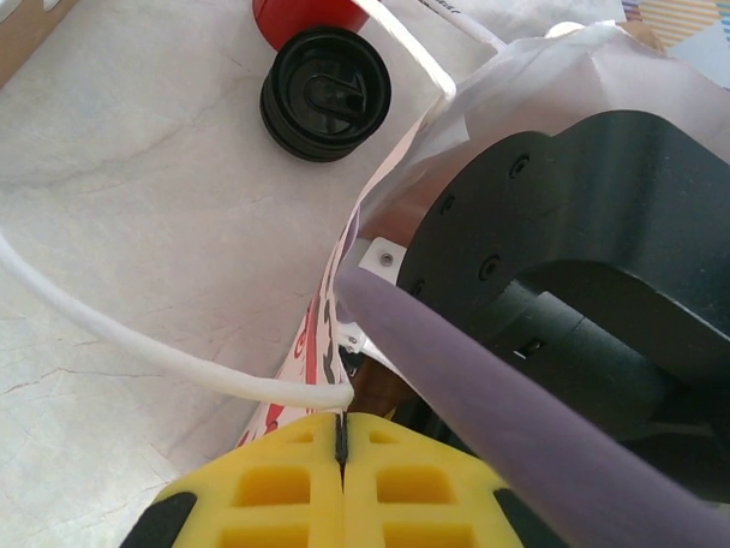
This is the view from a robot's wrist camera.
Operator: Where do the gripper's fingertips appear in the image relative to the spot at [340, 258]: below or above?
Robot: The gripper's fingertips appear below the spot at [340, 258] in the image.
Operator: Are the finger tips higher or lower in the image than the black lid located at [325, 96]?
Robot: In the image, the finger tips appear lower than the black lid located at [325, 96].
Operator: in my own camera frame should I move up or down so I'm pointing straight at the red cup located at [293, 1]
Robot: That's a move up.
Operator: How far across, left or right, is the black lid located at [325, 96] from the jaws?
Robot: For the black lid located at [325, 96]: 1.0 cm to the left.
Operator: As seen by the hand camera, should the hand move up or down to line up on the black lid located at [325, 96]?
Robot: Up, in its own frame.
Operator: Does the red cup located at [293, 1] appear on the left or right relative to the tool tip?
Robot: Pretty sure it's left.
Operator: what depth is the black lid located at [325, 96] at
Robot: Depth: 35.7 cm.
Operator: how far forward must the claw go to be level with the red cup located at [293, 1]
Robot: Roughly 32.5 cm ahead of the tips.
